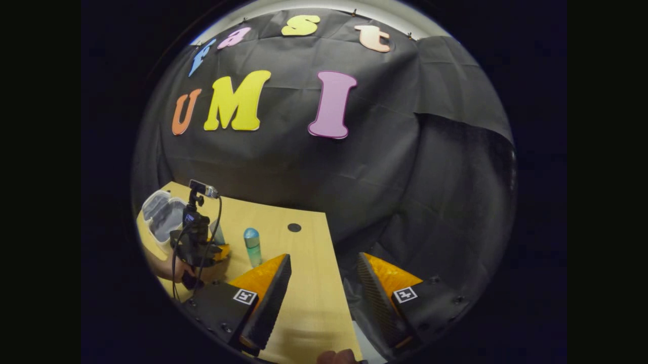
What distance is there between point (362, 132) and point (371, 194) in centimeters?
33.9 cm
is point (364, 224) behind point (252, 247) depth-wise
Answer yes or no.
yes
How far from the camera would you say point (437, 200) is in centimeters?
64.5 cm
What is the depth value of point (371, 194) in centimeters?
79.5 cm
Report the depth value at point (362, 132). (in centimeters)
65.8 cm
Using depth, how far is point (437, 200) from point (364, 224) in centimeters?
42.1 cm
